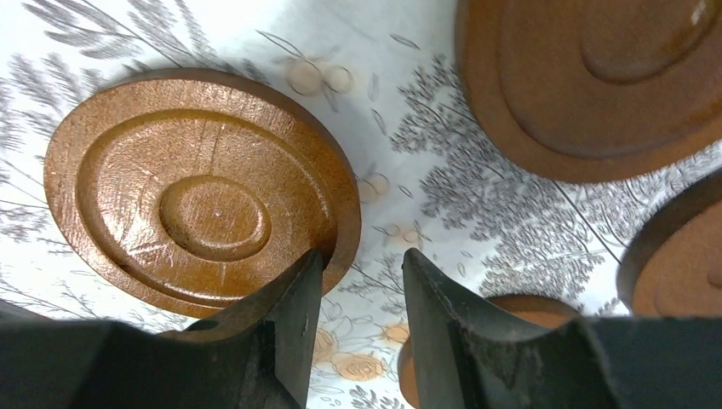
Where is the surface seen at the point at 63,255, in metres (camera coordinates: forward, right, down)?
(0.154, -0.128, 0.020)

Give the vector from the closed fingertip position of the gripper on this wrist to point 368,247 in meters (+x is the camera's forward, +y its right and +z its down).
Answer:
(0.011, 0.002, -0.001)

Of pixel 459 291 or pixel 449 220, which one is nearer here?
pixel 459 291

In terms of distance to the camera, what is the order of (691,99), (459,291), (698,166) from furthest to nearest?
1. (698,166)
2. (691,99)
3. (459,291)

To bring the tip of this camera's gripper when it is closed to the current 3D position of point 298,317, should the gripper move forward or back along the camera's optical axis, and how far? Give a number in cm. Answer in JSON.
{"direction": "back", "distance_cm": 5.5}

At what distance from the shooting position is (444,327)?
0.233ft

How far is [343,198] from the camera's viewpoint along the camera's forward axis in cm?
13.0

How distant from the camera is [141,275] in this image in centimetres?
14.8

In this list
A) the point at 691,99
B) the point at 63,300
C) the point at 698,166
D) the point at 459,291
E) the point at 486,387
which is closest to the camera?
the point at 486,387

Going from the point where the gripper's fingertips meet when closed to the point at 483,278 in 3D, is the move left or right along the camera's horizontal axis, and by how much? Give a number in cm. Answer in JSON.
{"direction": "right", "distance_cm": 5.7}

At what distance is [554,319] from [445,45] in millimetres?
146

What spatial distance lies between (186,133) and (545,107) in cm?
11.4

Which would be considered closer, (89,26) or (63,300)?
(89,26)

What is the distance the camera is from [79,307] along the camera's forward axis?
0.570ft

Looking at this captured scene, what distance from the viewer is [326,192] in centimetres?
12.9

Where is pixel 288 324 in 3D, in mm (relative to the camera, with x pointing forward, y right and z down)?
(83, -17, 26)

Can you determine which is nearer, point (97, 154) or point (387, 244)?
point (97, 154)

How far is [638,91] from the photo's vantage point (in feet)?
0.380

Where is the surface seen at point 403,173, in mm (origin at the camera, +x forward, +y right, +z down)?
(139, 15, -13)

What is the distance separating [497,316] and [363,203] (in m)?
0.078

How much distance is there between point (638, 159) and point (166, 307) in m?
0.194

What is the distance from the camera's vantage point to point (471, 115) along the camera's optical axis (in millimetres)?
127

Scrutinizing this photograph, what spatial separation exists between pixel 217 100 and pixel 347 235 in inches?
2.56

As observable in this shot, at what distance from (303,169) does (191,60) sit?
0.155 feet

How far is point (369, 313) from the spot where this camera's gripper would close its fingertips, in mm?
51

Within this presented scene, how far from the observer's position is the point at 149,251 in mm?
141

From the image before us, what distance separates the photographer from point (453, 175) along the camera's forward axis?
14.1 cm
